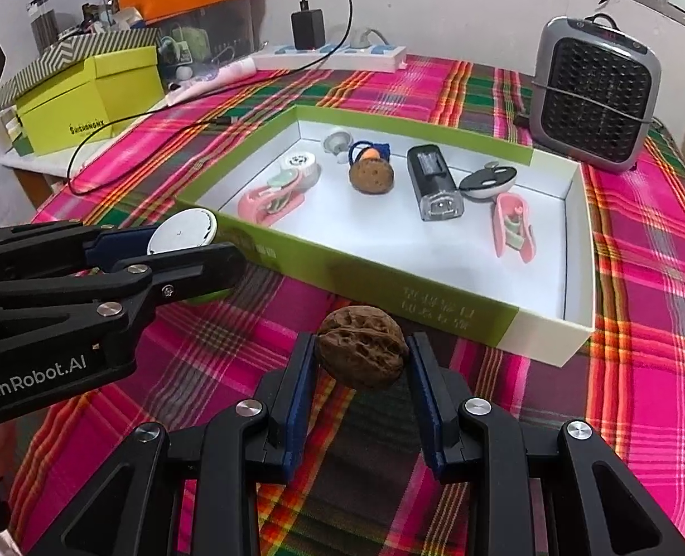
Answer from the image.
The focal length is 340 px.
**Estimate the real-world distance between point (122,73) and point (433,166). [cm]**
47.0 cm

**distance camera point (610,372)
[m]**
I'd estimate 0.136 m.

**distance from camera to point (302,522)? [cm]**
Somewhere near 11.4 cm.

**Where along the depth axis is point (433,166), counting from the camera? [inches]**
8.5 in, roughly.

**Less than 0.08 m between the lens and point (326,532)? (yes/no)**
No

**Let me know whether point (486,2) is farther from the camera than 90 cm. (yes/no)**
No

